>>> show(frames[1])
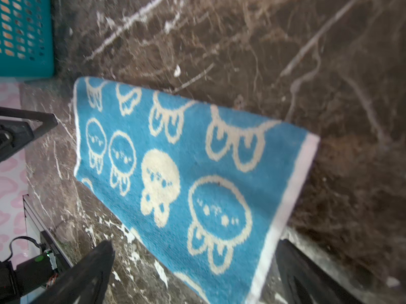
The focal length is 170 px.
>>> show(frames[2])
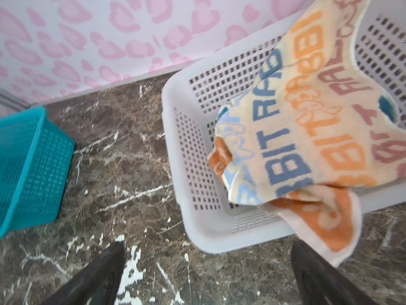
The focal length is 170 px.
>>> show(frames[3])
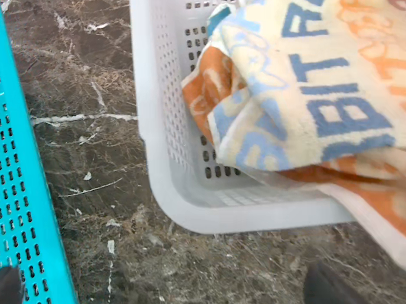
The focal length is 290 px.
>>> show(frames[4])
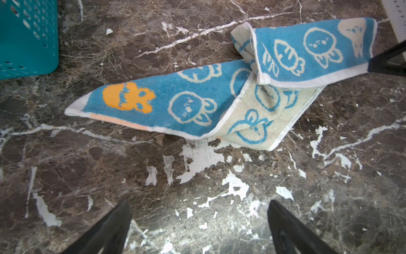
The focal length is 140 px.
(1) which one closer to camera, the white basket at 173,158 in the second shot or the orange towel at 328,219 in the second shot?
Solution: I'd say the orange towel.
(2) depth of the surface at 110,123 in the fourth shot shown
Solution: Looks like 196 millimeters.
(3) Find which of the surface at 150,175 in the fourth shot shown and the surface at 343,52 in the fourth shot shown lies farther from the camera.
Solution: That's the surface at 343,52 in the fourth shot shown.
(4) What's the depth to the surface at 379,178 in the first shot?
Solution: It's about 88 millimeters away.
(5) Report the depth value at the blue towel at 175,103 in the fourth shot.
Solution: Somewhere near 186 millimeters.
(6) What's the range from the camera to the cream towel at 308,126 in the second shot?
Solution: It's 217 millimeters away.
